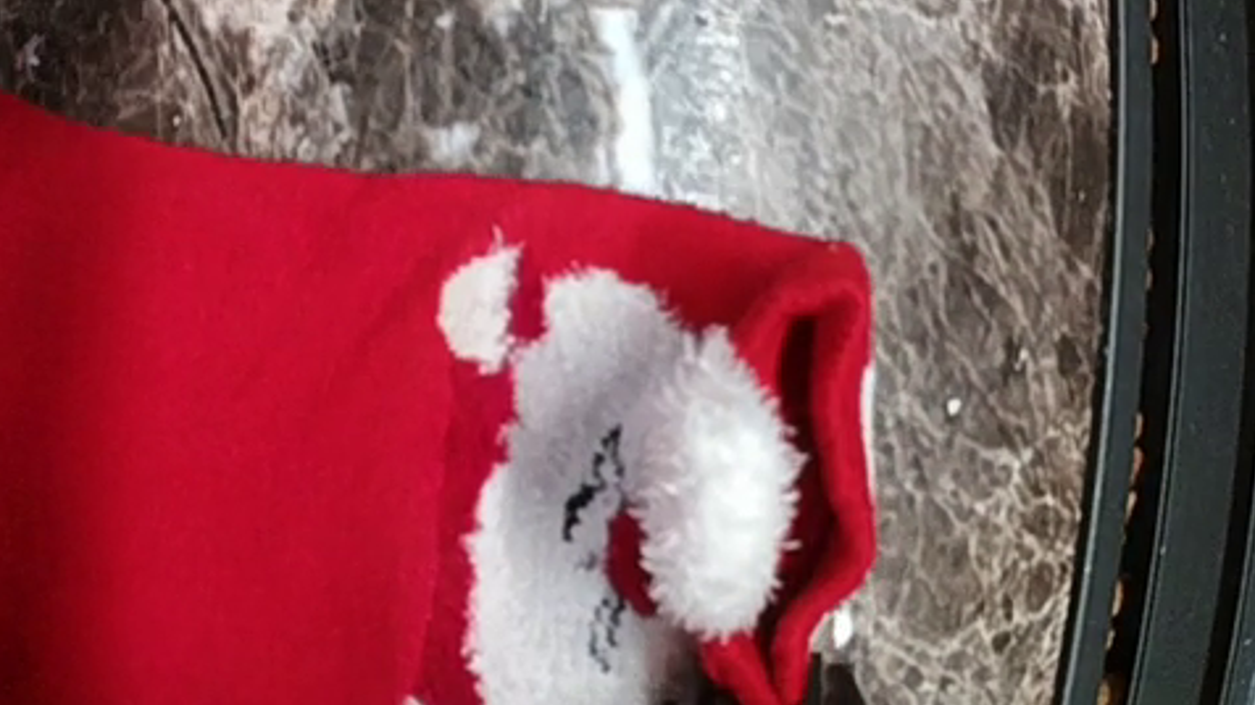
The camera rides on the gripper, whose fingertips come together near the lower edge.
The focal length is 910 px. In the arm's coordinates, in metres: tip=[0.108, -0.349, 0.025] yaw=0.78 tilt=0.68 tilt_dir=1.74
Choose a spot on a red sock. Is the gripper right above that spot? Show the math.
Red sock: at (369, 498)
Where the gripper would land: (724, 653)
Offset right in the picture ≈ -0.042 m
Offset up in the picture ≈ 0.025 m
Picture right, in the arm's axes = (cos(yaw), sin(yaw)) = (cos(0.78), sin(0.78)) = (0.711, 0.703)
Picture up, in the arm's axes = (-sin(yaw), cos(yaw)) = (-0.703, 0.711)
Move = offset right × picture right + offset up × picture up = -0.042 × (0.711, 0.703) + 0.025 × (-0.703, 0.711) = (-0.047, -0.012) m
Target = tip + move = (0.108, -0.349) + (-0.047, -0.012) = (0.061, -0.361) m
Distance to move = √((-0.047)² + (-0.012)²) = 0.049 m
Lined up (within 0.02 m)? 0.049 ≥ 0.02, so no
